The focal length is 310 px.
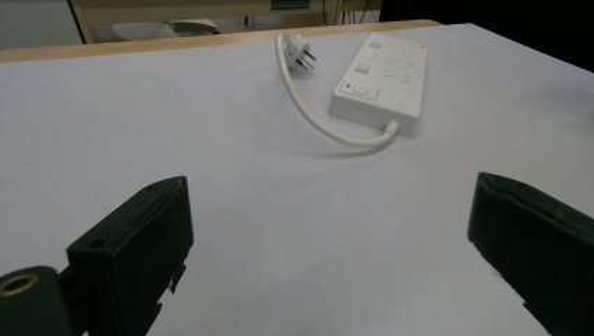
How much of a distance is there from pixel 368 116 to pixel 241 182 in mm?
148

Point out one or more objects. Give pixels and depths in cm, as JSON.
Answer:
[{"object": "strip", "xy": [381, 77], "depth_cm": 34.6}, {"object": "plug", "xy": [302, 59], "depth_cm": 37.2}]

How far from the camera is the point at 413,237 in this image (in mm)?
215

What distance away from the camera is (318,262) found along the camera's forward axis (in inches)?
7.59

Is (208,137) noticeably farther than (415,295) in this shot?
Yes

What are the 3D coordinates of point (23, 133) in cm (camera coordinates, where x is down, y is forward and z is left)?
(-2.9, 25.4, 22.6)

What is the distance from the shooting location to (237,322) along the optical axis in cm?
16.1

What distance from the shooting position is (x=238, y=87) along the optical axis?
1.137 ft

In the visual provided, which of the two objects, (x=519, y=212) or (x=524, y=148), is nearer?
(x=519, y=212)

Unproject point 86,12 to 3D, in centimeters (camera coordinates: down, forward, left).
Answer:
(-60.1, 118.7, 81.2)

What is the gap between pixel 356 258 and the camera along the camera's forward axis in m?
0.20

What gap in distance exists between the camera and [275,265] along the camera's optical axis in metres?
0.19

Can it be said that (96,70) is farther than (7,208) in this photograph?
Yes

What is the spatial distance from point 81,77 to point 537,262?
400 mm

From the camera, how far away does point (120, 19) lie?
4.134 feet

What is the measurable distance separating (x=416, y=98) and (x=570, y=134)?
0.19m

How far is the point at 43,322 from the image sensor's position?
47 millimetres

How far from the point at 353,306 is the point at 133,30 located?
1934 mm
